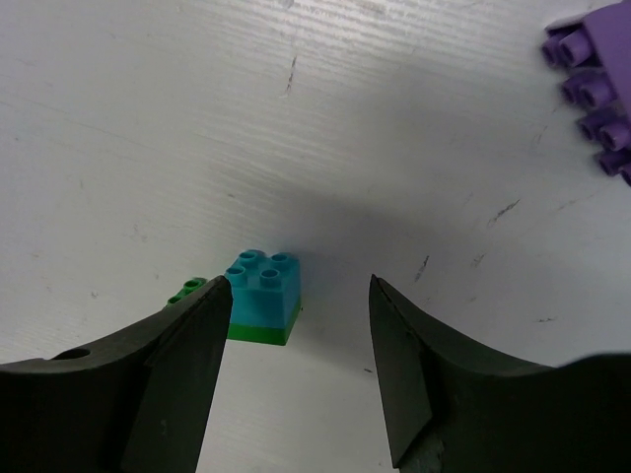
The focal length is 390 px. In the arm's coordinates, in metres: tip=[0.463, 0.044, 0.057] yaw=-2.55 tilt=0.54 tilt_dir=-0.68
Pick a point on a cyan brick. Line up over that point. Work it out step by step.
Cyan brick: at (264, 283)
Spot straight below the gripper: (318, 245)
Gap right in the image ≈ -0.019 m
Gap up in the image ≈ -0.008 m
Image right, in the arm's axes = (cos(yaw), sin(yaw)) = (cos(-2.55), sin(-2.55)) = (-0.830, -0.558)
Image up, in the arm's axes = (-sin(yaw), cos(yaw)) = (0.558, -0.830)
Move = gap right · image right + gap up · image up = -0.019 · (-0.830, -0.558) + (-0.008) · (0.558, -0.830) = (0.011, 0.017) m
Target = tip + move = (0.463, 0.044) + (0.011, 0.017) = (0.474, 0.061) m
Length of the move = √(0.011² + 0.017²) = 0.02025 m
Lined up before moving (within 0.02 m)? 0.02025 ≥ 0.02, so no
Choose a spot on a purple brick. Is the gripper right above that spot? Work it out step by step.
Purple brick: at (595, 88)
Spot straight below the gripper: (318, 245)
Gap right in the image ≈ 0.093 m
Gap up in the image ≈ 0.072 m
Image right, in the arm's axes = (cos(yaw), sin(yaw)) = (cos(-2.55), sin(-2.55)) = (-0.830, -0.558)
Image up, in the arm's axes = (-sin(yaw), cos(yaw)) = (0.558, -0.830)
Move = gap right · image right + gap up · image up = 0.093 · (-0.830, -0.558) + 0.072 · (0.558, -0.830) = (-0.037, -0.112) m
Target = tip + move = (0.463, 0.044) + (-0.037, -0.112) = (0.426, -0.068) m
Length of the move = √((-0.037)² + (-0.112)²) = 0.118 m
Lined up (within 0.02 m)? 0.118 ≥ 0.02, so no
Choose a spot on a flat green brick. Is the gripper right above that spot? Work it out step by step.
Flat green brick: at (258, 333)
Spot straight below the gripper: (318, 245)
Gap right in the image ≈ -0.022 m
Gap up in the image ≈ -0.032 m
Image right, in the arm's axes = (cos(yaw), sin(yaw)) = (cos(-2.55), sin(-2.55)) = (-0.830, -0.558)
Image up, in the arm's axes = (-sin(yaw), cos(yaw)) = (0.558, -0.830)
Move = gap right · image right + gap up · image up = -0.022 · (-0.830, -0.558) + (-0.032) · (0.558, -0.830) = (0.000, 0.039) m
Target = tip + move = (0.463, 0.044) + (0.000, 0.039) = (0.463, 0.083) m
Length of the move = √(0.000² + 0.039²) = 0.039 m
Lined up (within 0.02 m)? 0.039 ≥ 0.02, so no
